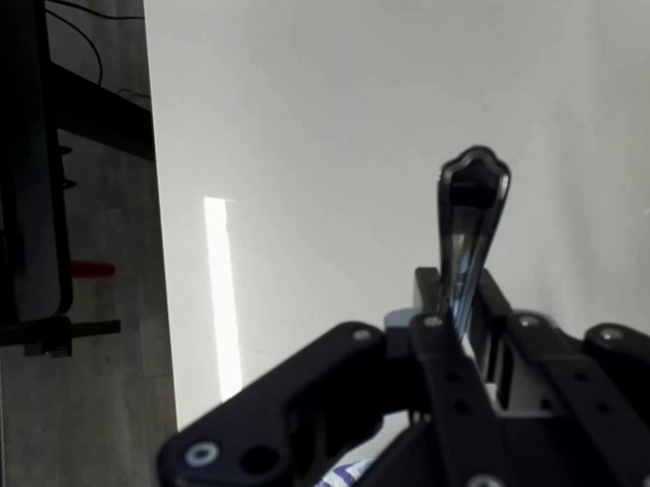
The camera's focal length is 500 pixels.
Operator: For this image, is the camera closer to point (481, 116) or not, when compared with point (334, 343)?
Robot: no
Operator: How far apart, point to point, are point (177, 333) and point (481, 116), in metres? Round it.
Robot: 0.22 meters
Operator: What distance is point (545, 24) from the camera at, in metres? Round it.
Robot: 0.26 meters
